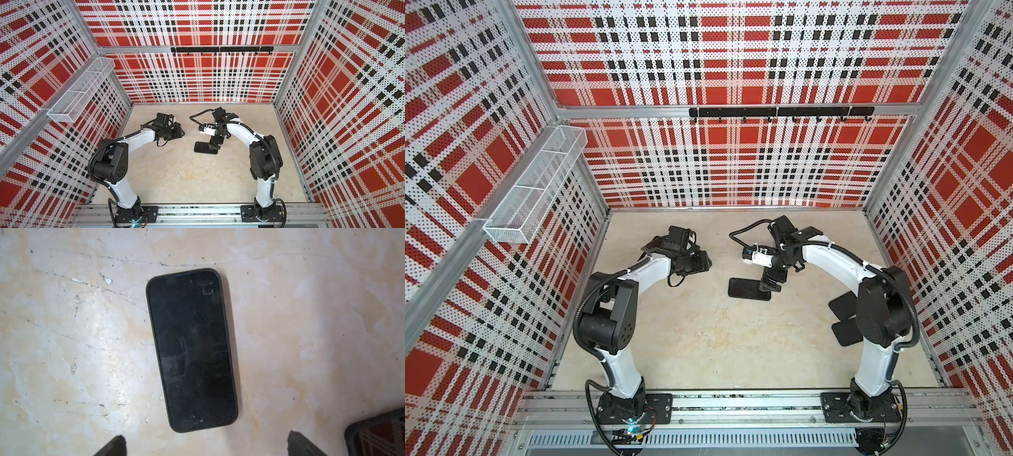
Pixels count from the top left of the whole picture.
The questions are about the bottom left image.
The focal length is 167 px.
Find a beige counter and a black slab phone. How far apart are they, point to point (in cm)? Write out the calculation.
Beige counter: pixel (41, 336), depth ≈ 17.3 cm
Black slab phone: pixel (191, 351), depth ≈ 17.3 cm
Gap in the image plane ≈ 15.7 cm
Depth gap = 17.3 - 17.3 = 0.0 cm
Straight-line distance = √(gap in the image plane² + depth gap²) = √(15.7² + 0.0²) = 15.7 cm
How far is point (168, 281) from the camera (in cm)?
16.2
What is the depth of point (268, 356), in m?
0.180
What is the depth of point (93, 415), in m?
0.181
